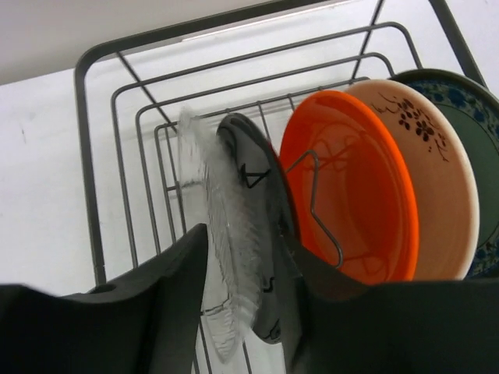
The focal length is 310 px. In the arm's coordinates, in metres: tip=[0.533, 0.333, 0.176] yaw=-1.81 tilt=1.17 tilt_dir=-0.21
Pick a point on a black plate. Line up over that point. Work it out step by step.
Black plate: at (253, 179)
Where the gripper would land: (245, 236)
Gap right in the image ~ 0.006 m
Gap up in the image ~ 0.029 m
Image right, in the arm's axes = (cos(yaw), sin(yaw)) = (cos(-1.81), sin(-1.81)) = (-0.237, -0.972)
Image up, in the arm's axes = (-sin(yaw), cos(yaw)) = (0.972, -0.237)
Move = gap right * image right + gap up * image up = 0.006 * (-0.237, -0.972) + 0.029 * (0.972, -0.237) = (0.027, -0.013) m
New position = tip + move = (0.533, 0.333) + (0.027, -0.013) = (0.560, 0.320) m
Distance to move = sqrt(0.027**2 + (-0.013)**2) = 0.030 m
Lined up to begin with (within 0.02 m)? 0.030 >= 0.02, so no
